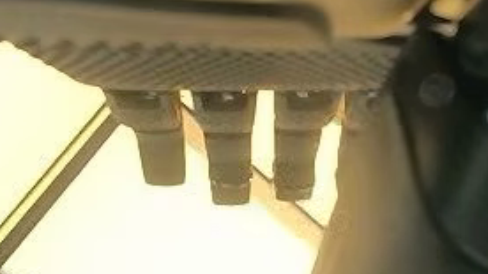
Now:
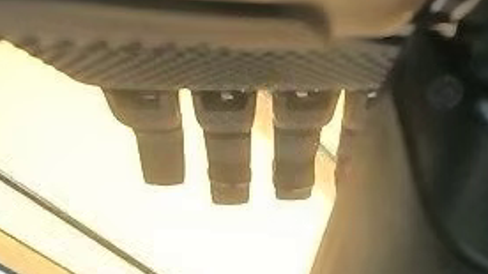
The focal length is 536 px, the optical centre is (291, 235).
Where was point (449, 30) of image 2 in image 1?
on the gripper
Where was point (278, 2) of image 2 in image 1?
on the gripper
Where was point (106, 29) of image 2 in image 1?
on the gripper
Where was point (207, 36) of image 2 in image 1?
on the gripper
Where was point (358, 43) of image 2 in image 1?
on the gripper
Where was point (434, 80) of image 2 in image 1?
on the gripper
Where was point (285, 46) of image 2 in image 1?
on the gripper
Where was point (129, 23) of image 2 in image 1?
on the gripper
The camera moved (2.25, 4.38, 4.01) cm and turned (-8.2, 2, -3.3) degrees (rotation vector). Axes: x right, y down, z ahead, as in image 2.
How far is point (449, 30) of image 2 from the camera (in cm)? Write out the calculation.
Same point in image 1: it moves with the camera, so can't triangulate
Estimated depth ~ 5.5 cm
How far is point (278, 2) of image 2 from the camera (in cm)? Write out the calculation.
Same point in image 1: it moves with the camera, so can't triangulate
Estimated depth ~ 5.5 cm
